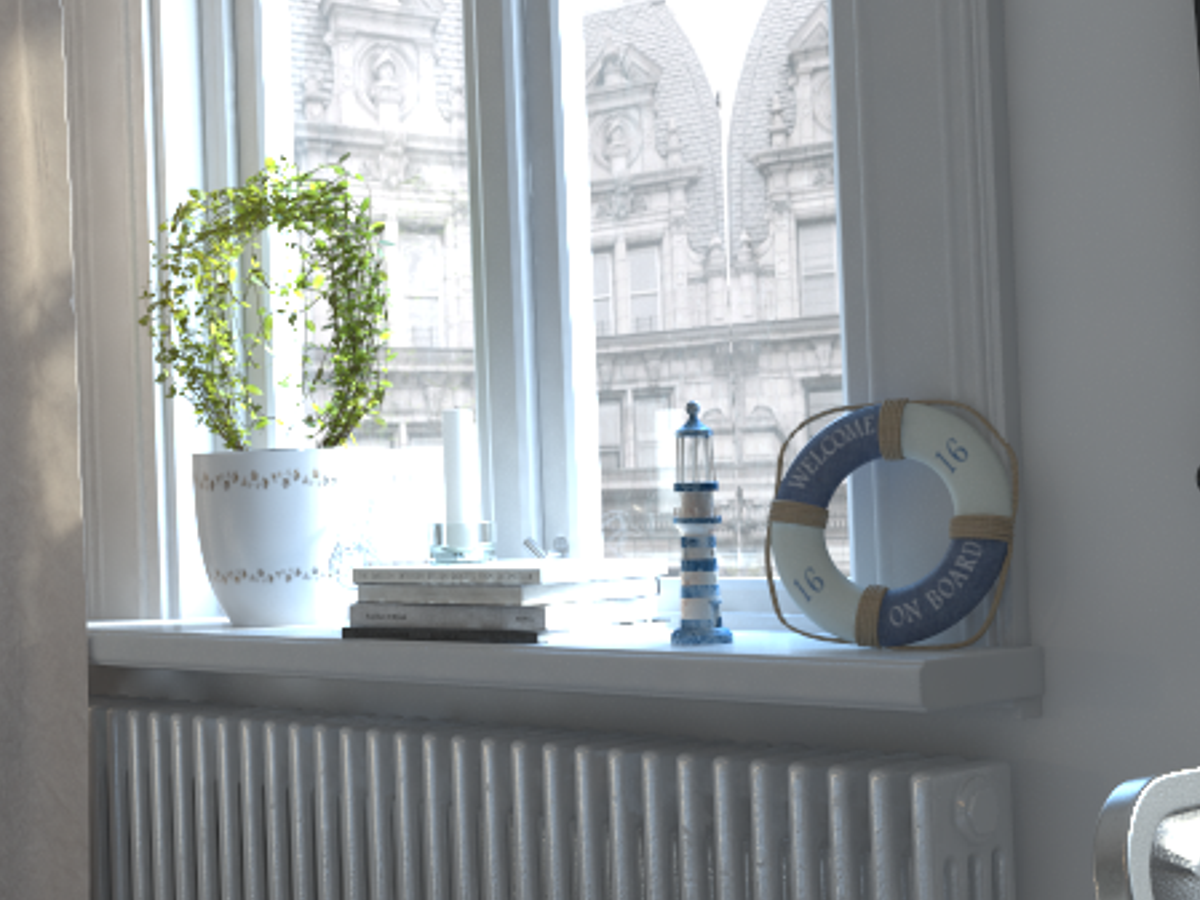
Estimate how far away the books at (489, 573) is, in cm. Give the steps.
Edge pixels: (352, 571), (665, 571)
True size ~ 33.4 cm
Size in pixels = 665 - 352 = 313 px
Focal length ~ 2370 px
Depth = focal length * true size / size in pixels = 2370 * 33.4 / 313 = 252.9 cm
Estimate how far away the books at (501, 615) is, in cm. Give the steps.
Edge pixels: (349, 619), (657, 615)
True size ~ 33.0 cm
Size in pixels = sqrt((657 - 349)**2 + (619 - 615)**2) = 308 px
Depth = focal length * true size / size in pixels = 2370 * 33.0 / 308 = 253.9 cm
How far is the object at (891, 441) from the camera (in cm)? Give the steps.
Edge pixels: (768, 523), (1014, 523)
True size ~ 22.3 cm
Size in pixels = 1014 - 768 = 246 px
Depth = focal length * true size / size in pixels = 2370 * 22.3 / 246 = 214.8 cm
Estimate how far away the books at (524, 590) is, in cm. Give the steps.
Edge pixels: (356, 592), (657, 582)
True size ~ 32.2 cm
Size in pixels = sqrt((657 - 356)**2 + (592 - 582)**2) = 301 px
Depth = focal length * true size / size in pixels = 2370 * 32.2 / 301 = 253.5 cm
